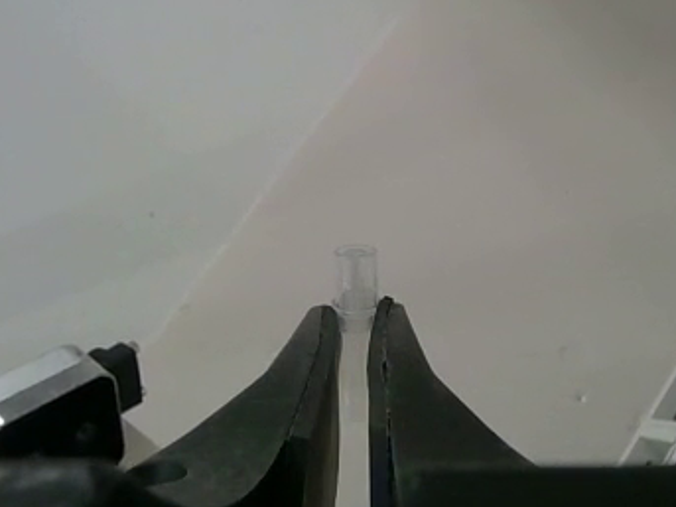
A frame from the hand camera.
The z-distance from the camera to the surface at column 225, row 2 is 86.1 centimetres.
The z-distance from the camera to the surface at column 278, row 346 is 78.5 centimetres.
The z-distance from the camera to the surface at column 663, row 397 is 66.8 centimetres.
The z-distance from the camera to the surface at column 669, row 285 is 76.2 centimetres.
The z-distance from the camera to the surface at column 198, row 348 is 79.2 centimetres.
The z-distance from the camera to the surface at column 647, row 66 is 80.5 centimetres.
